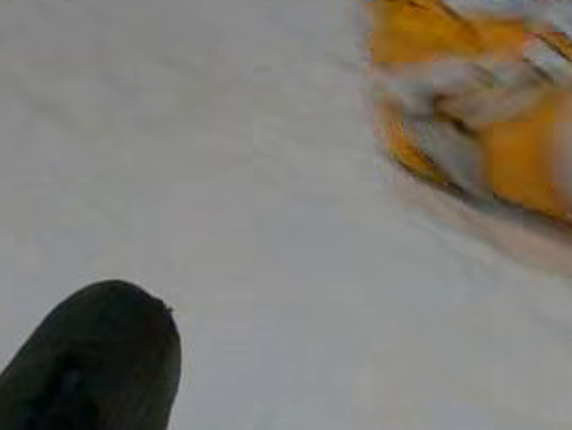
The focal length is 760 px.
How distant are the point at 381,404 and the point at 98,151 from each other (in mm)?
352

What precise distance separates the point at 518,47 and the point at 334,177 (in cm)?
22.0

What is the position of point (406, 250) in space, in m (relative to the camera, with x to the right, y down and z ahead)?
(0.070, 0.021, 0.440)

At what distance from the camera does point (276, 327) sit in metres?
0.40

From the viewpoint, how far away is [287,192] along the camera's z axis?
51.6 centimetres

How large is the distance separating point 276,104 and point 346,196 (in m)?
0.16

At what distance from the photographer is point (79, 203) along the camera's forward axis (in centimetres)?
54.8

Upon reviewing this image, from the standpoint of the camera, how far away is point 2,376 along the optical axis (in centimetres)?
7.9

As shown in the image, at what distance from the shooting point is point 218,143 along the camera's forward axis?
0.59 meters

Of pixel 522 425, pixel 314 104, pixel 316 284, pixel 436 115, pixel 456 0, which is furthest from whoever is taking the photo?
pixel 456 0

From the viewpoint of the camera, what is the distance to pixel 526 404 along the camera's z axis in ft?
1.09

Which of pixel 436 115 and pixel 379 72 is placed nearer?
pixel 436 115

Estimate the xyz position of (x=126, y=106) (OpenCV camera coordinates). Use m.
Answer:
(-0.134, -0.092, 0.676)

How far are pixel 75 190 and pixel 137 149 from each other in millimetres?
63

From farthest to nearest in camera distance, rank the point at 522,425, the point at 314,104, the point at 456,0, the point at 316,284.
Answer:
the point at 456,0 → the point at 314,104 → the point at 316,284 → the point at 522,425

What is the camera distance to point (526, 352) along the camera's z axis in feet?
1.17

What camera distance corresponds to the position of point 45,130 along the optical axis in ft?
2.16

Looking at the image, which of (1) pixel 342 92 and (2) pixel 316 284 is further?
(1) pixel 342 92

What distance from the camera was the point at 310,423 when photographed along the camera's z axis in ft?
1.13

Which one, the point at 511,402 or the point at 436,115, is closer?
the point at 511,402

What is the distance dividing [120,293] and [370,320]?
304mm

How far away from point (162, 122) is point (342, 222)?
0.735ft

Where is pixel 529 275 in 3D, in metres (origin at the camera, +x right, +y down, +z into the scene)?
(0.132, 0.033, 0.401)
